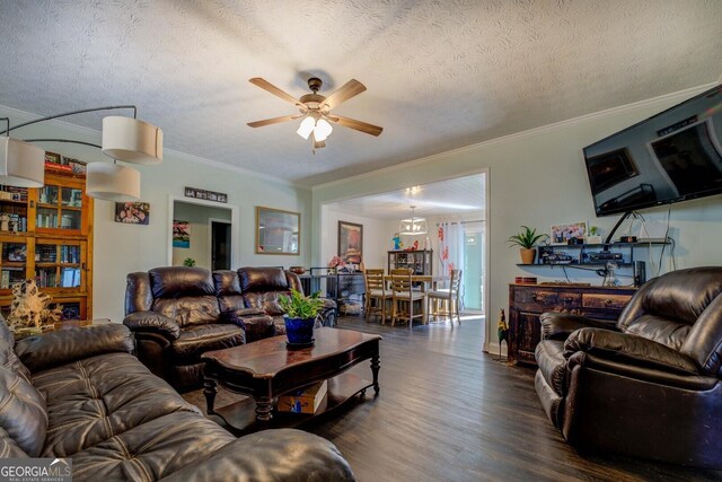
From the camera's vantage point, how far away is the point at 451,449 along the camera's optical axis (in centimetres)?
183

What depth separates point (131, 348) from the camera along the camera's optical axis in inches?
83.8

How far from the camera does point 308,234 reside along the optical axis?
633 centimetres

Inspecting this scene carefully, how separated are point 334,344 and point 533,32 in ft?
8.18

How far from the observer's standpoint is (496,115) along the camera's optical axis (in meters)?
3.28

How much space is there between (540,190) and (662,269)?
4.23ft

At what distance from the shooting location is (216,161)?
15.9 feet

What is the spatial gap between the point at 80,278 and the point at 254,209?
251cm

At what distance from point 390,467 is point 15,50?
12.3ft

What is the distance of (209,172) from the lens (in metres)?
4.86

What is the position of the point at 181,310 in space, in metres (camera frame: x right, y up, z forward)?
(-1.81, -0.70, 3.23)

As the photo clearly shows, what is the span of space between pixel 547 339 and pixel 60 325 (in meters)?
3.80

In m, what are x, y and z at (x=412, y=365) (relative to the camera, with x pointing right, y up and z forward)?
(0.54, -1.30, 3.37)

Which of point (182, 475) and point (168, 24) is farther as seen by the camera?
point (168, 24)

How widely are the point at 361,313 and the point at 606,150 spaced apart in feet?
17.2

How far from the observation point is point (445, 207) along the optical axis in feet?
23.5

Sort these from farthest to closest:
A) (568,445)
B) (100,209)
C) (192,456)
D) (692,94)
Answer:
(100,209)
(692,94)
(568,445)
(192,456)

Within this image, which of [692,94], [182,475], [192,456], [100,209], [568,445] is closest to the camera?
[182,475]

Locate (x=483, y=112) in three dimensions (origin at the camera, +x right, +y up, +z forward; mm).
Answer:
(1222, 1284, 3209)

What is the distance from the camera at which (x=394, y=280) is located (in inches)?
226

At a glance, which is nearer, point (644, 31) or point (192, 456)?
point (192, 456)

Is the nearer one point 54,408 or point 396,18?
point 54,408

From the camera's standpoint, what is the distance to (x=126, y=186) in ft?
8.15
